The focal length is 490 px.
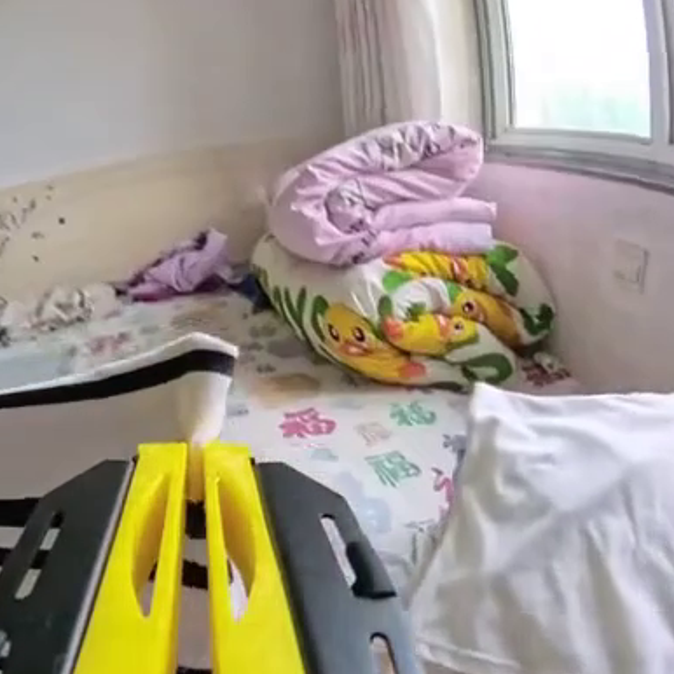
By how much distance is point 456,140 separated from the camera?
1437 millimetres

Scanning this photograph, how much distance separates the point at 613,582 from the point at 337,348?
3.580 ft

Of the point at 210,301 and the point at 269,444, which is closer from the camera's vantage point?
the point at 269,444

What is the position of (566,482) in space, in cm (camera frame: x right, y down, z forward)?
(26.0, 14.3, 51.3)

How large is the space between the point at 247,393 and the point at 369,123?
1.731 meters

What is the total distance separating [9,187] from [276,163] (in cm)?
155.6

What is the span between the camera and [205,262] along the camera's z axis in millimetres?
2551

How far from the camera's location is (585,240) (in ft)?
4.853

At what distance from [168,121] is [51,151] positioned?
0.691 m

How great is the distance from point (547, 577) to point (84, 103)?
3031 millimetres

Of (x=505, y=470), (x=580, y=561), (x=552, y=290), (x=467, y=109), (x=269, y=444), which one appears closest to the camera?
(x=580, y=561)

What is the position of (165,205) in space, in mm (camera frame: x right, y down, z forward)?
(-946, -792, 2738)

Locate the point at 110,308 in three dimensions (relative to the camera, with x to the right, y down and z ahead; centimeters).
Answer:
(-112.8, -18.4, 235.2)

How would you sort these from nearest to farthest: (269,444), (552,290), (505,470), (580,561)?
1. (580,561)
2. (505,470)
3. (269,444)
4. (552,290)

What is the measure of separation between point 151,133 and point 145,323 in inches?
49.30

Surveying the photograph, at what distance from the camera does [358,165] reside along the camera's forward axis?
1394mm

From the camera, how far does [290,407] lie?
4.416 ft

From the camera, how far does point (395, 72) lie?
2.193 m

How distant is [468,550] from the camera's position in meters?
0.513

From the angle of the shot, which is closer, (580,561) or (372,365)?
(580,561)

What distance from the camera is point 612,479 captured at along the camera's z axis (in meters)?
0.489

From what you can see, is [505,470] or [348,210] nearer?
[505,470]

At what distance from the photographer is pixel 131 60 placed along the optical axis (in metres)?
2.500
